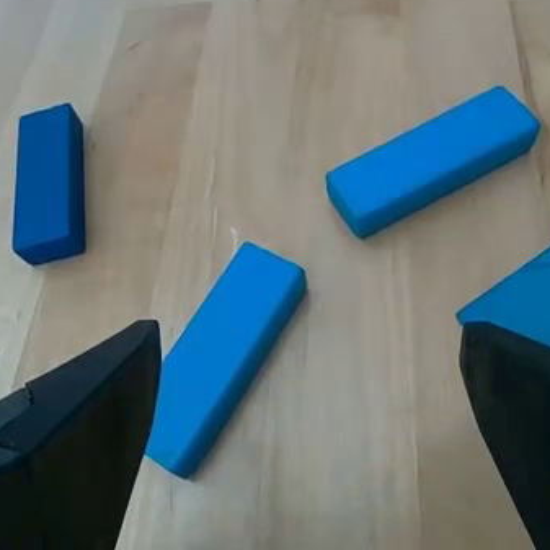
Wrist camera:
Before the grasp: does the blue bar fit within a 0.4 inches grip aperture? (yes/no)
No

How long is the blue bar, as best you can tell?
About 2.9 inches

